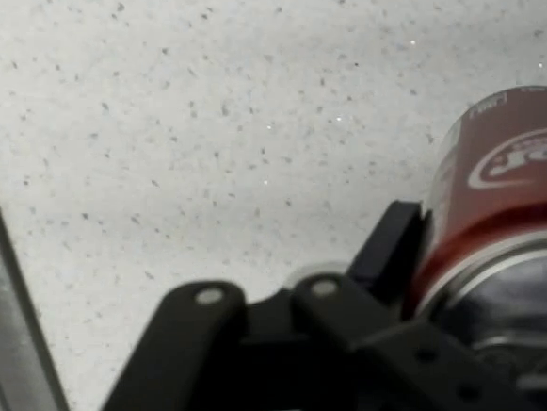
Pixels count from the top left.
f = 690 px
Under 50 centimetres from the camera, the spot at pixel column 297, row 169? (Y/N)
Y.
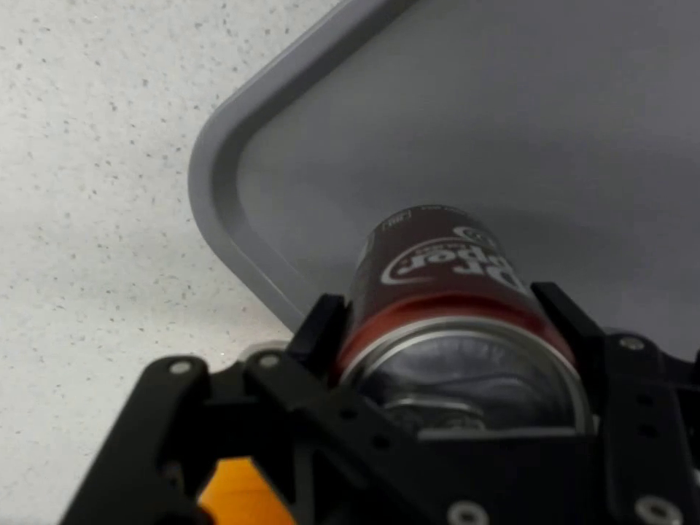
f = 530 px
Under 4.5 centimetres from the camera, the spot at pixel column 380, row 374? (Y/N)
N.
